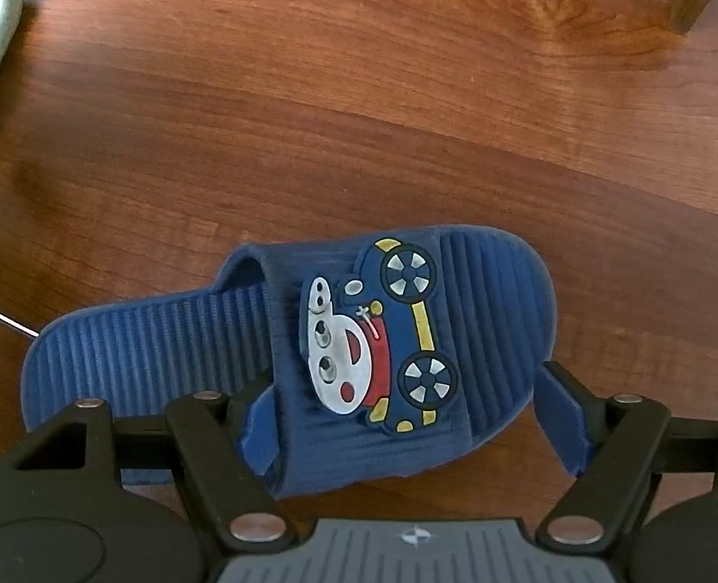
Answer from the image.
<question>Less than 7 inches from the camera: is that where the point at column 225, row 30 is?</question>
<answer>Nope.</answer>
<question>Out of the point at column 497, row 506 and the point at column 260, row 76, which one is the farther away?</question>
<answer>The point at column 260, row 76.</answer>
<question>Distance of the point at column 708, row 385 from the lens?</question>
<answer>7.4 inches.</answer>
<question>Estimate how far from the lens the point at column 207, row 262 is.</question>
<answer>8.3 inches.</answer>
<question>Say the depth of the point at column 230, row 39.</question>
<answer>9.3 inches.</answer>
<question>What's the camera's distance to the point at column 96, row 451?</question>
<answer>2.9 inches.</answer>
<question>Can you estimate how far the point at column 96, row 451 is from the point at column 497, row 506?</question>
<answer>6.1 inches.</answer>
